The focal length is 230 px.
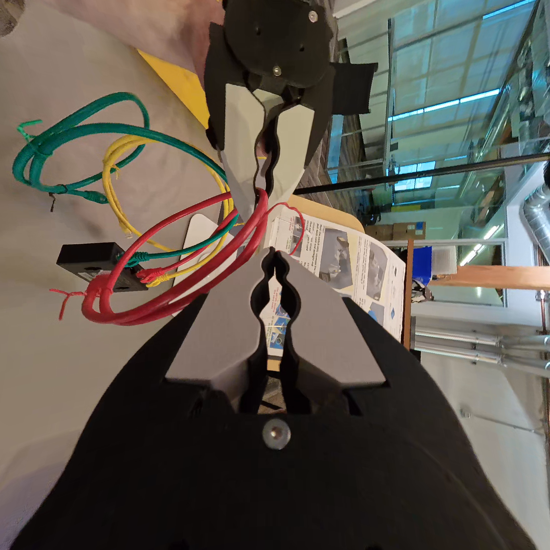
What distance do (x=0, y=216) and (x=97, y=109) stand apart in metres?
0.177

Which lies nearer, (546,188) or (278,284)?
(278,284)

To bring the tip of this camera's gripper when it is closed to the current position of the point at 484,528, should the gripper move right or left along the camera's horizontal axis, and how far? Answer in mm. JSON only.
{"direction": "right", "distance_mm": 34}

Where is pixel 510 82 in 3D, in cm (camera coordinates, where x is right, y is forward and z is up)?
(408.6, 401.1, 334.4)

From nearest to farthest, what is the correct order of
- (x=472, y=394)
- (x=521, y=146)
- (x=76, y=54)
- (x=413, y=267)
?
(x=76, y=54) → (x=413, y=267) → (x=521, y=146) → (x=472, y=394)

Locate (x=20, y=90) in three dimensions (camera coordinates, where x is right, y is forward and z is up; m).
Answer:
(-0.292, 0.265, 0.212)

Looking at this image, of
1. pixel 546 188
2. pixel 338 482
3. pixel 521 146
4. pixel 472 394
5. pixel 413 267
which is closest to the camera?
pixel 338 482

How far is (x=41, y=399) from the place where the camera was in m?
0.291

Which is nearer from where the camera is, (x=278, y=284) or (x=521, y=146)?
(x=278, y=284)

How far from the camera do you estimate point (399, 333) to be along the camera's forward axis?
23.37 inches

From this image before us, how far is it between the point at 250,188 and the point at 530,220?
4.075 meters

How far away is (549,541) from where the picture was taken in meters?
2.801

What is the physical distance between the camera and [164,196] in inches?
16.98

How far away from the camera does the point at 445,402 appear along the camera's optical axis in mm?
59

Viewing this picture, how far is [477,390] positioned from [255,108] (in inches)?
187.76

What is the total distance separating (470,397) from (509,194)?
2.960m

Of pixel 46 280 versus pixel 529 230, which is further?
pixel 529 230

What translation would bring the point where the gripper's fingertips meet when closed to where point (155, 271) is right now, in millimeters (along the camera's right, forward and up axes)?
(-160, 156, -10)

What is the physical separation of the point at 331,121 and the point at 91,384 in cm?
458.3

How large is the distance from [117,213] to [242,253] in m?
0.235

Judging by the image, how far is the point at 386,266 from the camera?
0.553 m

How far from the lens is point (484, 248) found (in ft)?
11.540

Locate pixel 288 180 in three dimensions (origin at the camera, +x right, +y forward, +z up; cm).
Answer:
(1.1, 17.6, 7.2)

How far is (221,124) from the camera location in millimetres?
155

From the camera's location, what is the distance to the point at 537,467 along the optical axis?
2975 millimetres

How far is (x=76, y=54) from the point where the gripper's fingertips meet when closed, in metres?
0.417

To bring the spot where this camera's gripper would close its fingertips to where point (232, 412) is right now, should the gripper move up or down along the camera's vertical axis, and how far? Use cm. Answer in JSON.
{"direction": "down", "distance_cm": 4.8}
